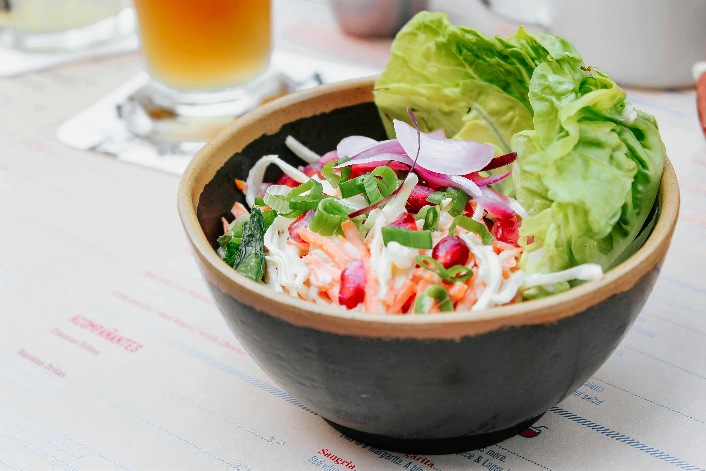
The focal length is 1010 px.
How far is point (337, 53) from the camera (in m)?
0.659
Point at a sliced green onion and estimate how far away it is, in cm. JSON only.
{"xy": [293, 198], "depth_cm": 36.2}
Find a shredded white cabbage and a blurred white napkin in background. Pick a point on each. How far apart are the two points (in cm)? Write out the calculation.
Shredded white cabbage: at (565, 275), depth ≈ 30.7 cm
Blurred white napkin in background: at (178, 154), depth ≈ 54.0 cm
Gap across the image ≈ 16.8 cm
Depth gap = 54.0 - 30.7 = 23.3 cm
Total distance = sqrt(gap across the image^2 + depth gap^2) = sqrt(16.8^2 + 23.3^2) = 28.7 cm
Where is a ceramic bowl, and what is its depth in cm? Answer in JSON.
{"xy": [404, 350], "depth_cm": 28.2}
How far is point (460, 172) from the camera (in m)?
0.355
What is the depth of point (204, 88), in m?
0.571
